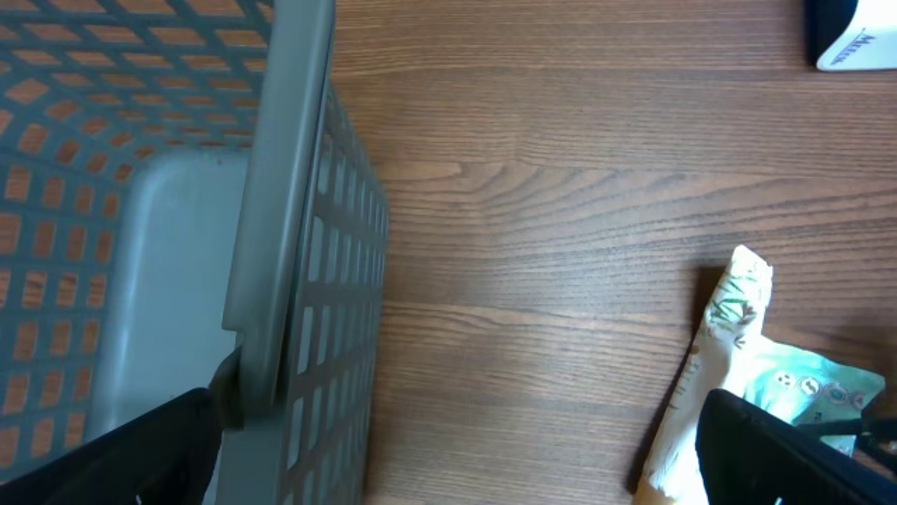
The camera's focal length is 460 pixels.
### Does reaching the teal packet at pixel <810, 390> mean moving the hand left or right?
[1] right
[2] left
[1]

### How much does the wrist need to advance for the fingertips to be even with the teal packet at pixel <810, 390>?
[1] 0.084m
[2] 0.174m
[2]

